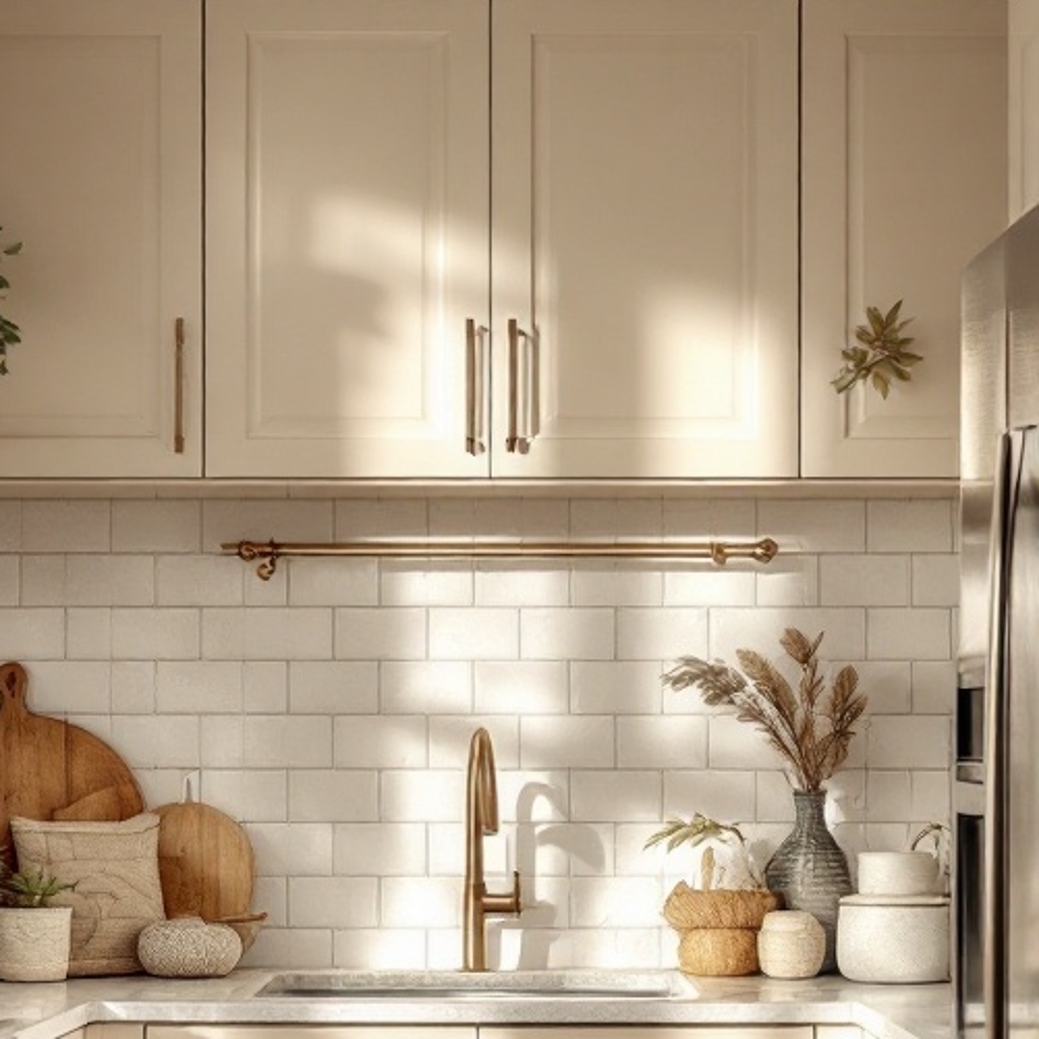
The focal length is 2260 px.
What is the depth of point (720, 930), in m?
4.043
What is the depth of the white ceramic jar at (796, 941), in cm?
398.6
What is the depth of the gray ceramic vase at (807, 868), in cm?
411.7
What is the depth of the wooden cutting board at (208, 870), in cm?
421.1
